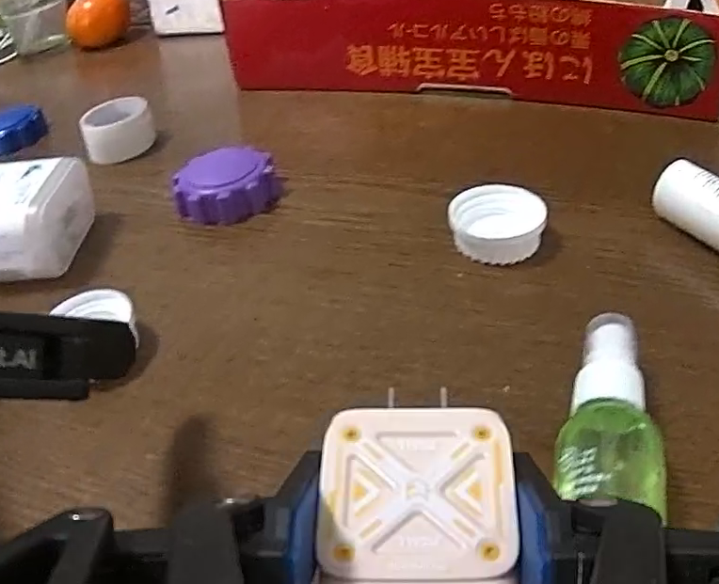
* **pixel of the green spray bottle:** (609,453)
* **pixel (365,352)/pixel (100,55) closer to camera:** pixel (365,352)
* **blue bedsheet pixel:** not in frame
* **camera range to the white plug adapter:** 12 centimeters
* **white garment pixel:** no white garment in view
